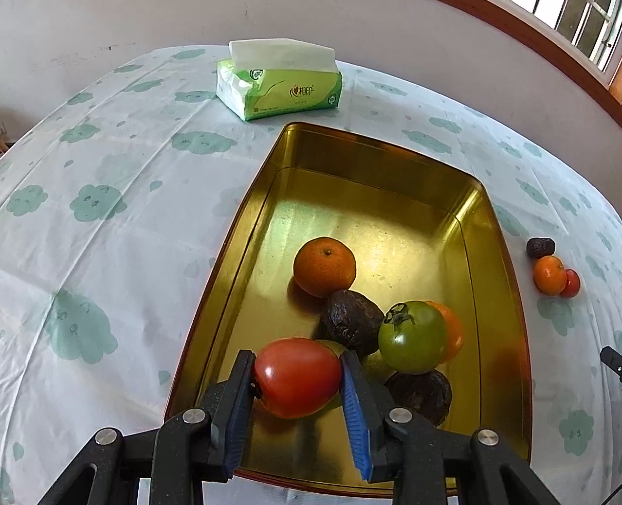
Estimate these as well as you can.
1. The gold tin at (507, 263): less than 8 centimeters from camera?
No
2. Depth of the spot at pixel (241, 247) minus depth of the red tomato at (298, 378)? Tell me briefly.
About 7.9 centimeters further away.
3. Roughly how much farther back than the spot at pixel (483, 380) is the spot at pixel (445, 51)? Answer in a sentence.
The spot at pixel (445, 51) is farther by 44.3 centimeters.
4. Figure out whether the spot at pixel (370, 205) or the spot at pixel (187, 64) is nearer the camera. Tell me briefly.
The spot at pixel (370, 205).
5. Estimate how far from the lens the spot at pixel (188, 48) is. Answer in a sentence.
It's 50.5 centimeters away.
